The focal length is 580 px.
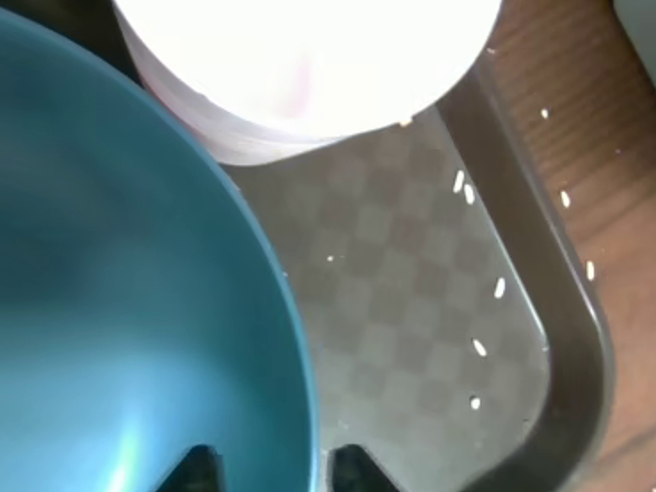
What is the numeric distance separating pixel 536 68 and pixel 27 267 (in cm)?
18.1

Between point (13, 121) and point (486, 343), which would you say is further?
point (486, 343)

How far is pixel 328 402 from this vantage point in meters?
0.184

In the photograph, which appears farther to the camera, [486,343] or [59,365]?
[486,343]

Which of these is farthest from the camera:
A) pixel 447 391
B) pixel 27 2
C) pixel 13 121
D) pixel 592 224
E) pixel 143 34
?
pixel 592 224

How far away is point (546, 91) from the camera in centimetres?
21.7

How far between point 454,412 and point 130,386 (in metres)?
0.108

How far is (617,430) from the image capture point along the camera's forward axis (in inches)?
8.63

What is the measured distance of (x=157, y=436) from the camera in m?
0.145

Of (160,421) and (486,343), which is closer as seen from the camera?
(160,421)

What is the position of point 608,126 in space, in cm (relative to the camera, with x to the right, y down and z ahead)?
(10.2, -4.3, 22.4)

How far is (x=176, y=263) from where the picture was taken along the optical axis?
0.134 m

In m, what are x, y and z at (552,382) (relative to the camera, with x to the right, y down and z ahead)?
(0.078, 0.048, 0.208)

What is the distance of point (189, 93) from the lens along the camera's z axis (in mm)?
98

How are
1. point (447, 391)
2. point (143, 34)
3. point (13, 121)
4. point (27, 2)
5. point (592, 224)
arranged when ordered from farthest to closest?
point (592, 224), point (447, 391), point (27, 2), point (13, 121), point (143, 34)

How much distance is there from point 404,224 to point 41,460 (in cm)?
12.9

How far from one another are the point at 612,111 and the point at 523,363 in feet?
0.326

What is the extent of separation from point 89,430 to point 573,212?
0.178m

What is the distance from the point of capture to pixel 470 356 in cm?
20.0

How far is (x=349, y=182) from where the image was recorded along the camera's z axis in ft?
0.623

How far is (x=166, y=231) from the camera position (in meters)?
0.131

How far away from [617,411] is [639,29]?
0.461ft

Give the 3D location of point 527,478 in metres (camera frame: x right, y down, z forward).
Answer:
(0.066, 0.078, 0.197)
